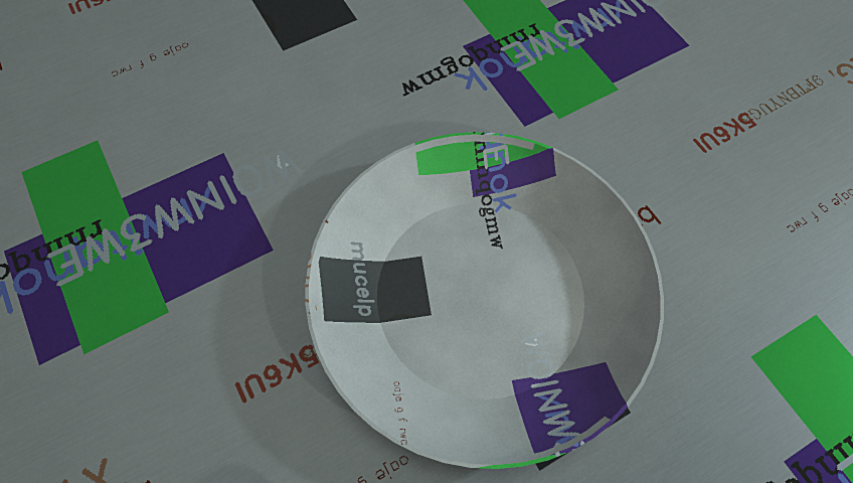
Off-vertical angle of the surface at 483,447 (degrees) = 55
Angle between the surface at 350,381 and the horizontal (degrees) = 37
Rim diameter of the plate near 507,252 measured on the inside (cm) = 16.9
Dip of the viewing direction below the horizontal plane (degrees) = 65
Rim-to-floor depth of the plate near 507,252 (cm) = 2.0
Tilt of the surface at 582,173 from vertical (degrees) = 46
